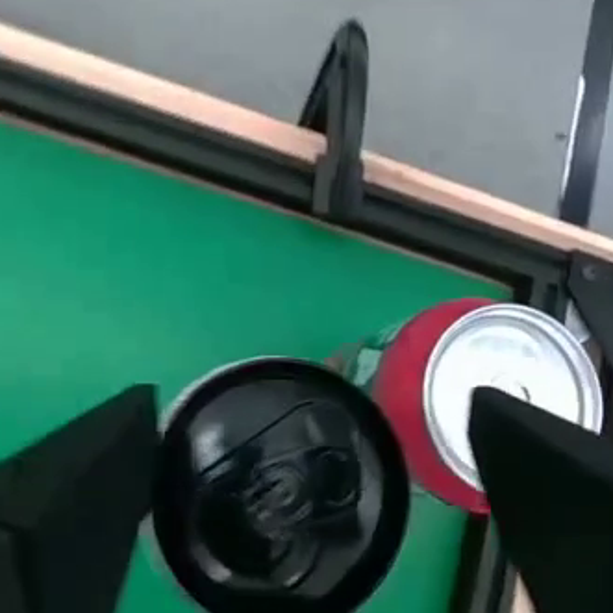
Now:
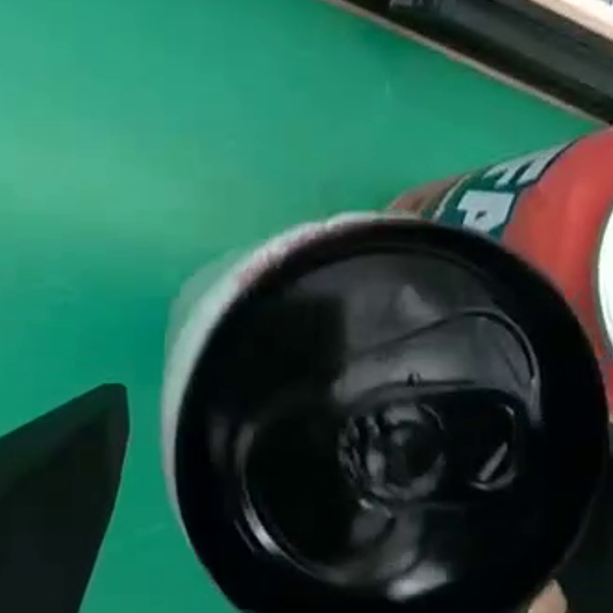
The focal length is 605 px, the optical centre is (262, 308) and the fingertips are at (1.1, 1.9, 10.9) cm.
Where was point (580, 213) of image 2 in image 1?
[411, 364]
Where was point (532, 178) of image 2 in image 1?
[391, 340]
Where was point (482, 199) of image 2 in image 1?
[368, 354]
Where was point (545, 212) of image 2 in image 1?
[394, 364]
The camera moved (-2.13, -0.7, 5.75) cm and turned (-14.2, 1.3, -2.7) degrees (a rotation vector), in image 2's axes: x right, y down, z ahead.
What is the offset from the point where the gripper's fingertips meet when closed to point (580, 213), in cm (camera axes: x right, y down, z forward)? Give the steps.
Match in image 1: (411, 364)
Lens distortion: small
Corrected for the turn = (411, 364) rotated by (14.2, -1.3, 2.7) degrees = (398, 220)
Disparity in x = 398 - 580 = -182 px
Pixels from centre = 398 - 262 = 136 px
Depth = (focal length * move right - pixels from centre * move ahead) / disparity = (605 * (-2.13) - 136 * 5.75) / (-182) = (-1288.65 - 782) / (-182) = -2070.65 / (-182) = 11.4 cm
Right of the camera = (x - centre x) * depth / focal length = (580 - 262) * 11.4 / 605 = 6.0 cm
Down from the camera = (y - centre y) * depth / focal length = (213 - 308) * 11.4 / 605 = -1.8 cm
Offset = (right, down, depth) - fingertips = (6.0, -1.8, 11.4) - (1.1, 1.9, 10.9) = (4.9, -3.7, 0.5) cm
Would closing now pinch that exact spot? no
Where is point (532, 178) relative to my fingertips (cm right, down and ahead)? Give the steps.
Match in image 1: (391, 340)
Lens distortion: small
Corrected for the turn = (391, 340) rotated by (14.2, -1.3, 2.7) degrees = (381, 195)
Disparity in x = 381 - 532 = -151 px
Pixels from centre = 381 - 262 = 119 px
Depth = (focal length * move right - pixels from centre * move ahead) / disparity = (605 * (-2.13) - 119 * 5.75) / (-151) = (-1288.65 - 684.25) / (-151) = -1972.9 / (-151) = 13.1 cm
Right of the camera = (x - centre x) * depth / focal length = (532 - 262) * 13.1 / 605 = 5.8 cm
Down from the camera = (y - centre y) * depth / focal length = (178 - 308) * 13.1 / 605 = -2.8 cm
Offset = (right, down, depth) - fingertips = (5.8, -2.8, 13.1) - (1.1, 1.9, 10.9) = (4.7, -4.7, 2.2) cm
Would closing now pinch that exact spot? no
